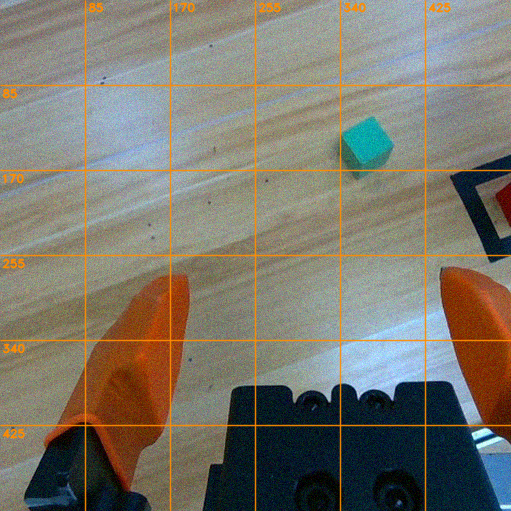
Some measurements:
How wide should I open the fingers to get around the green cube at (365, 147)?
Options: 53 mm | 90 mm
53 mm
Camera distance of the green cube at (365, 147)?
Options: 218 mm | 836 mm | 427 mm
427 mm
